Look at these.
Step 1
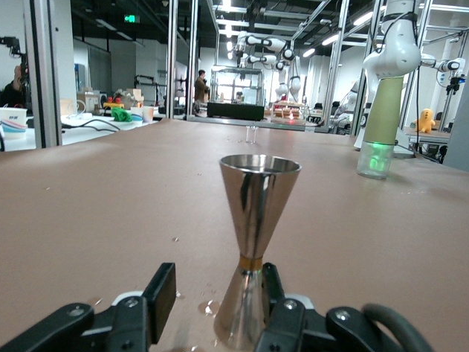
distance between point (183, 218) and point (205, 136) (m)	0.833
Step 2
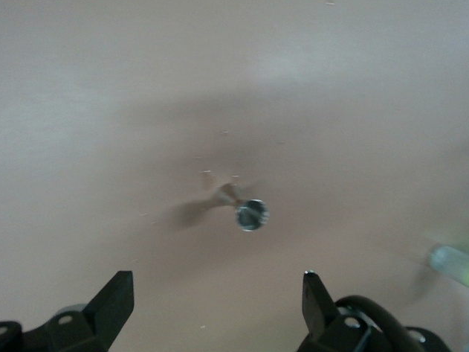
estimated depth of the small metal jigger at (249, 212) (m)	0.426
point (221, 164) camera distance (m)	0.512
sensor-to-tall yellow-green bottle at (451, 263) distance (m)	0.706
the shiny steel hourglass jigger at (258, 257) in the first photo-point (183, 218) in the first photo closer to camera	shiny steel hourglass jigger at (258, 257) in the first photo
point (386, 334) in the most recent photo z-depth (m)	0.104
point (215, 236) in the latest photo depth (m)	0.537
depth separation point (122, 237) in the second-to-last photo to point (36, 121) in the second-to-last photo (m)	0.314
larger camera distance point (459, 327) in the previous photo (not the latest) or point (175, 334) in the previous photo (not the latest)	point (459, 327) in the previous photo (not the latest)
